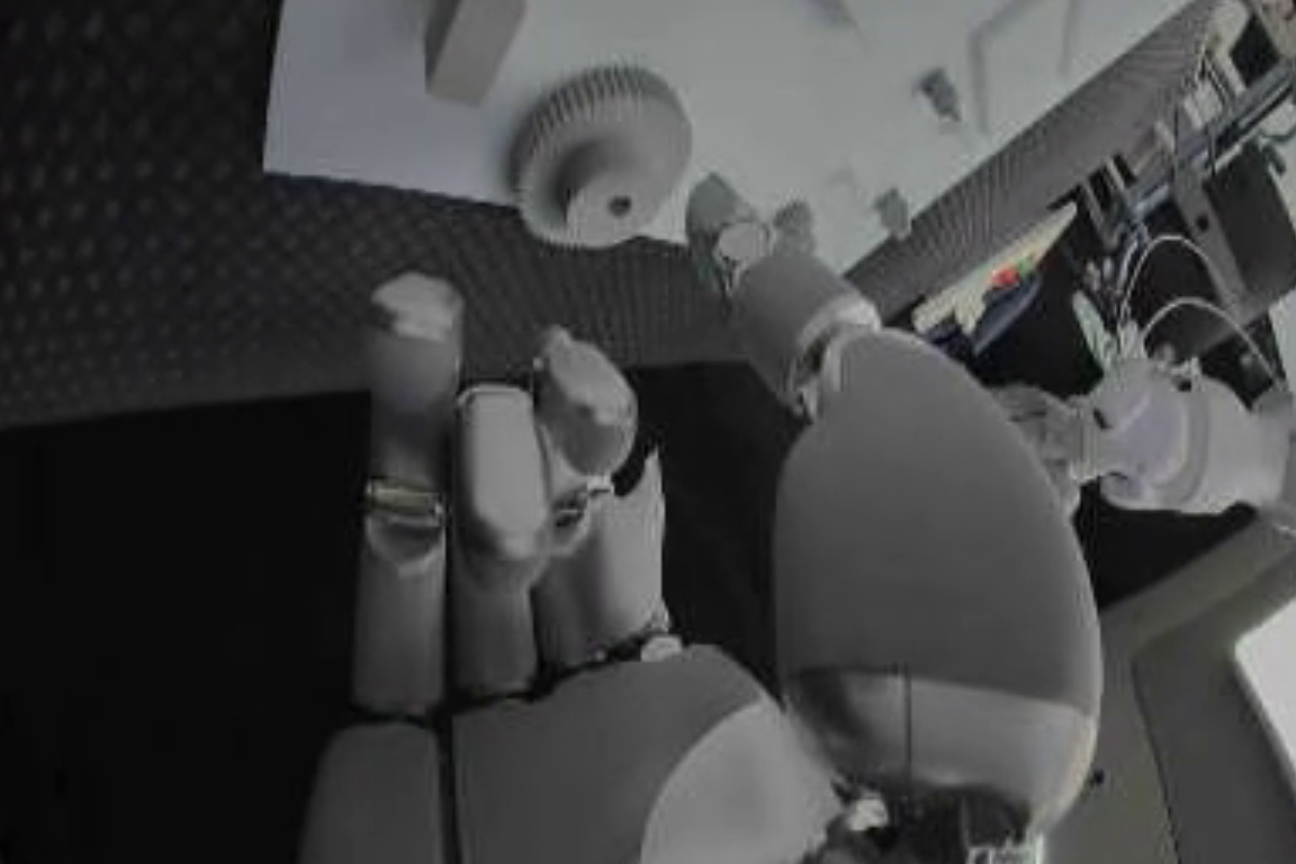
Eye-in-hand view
width of the gear @ (599, 150) ... 5.6 cm
the gear @ (599, 150) to the short peg @ (477, 8) straight line ... 6.0 cm
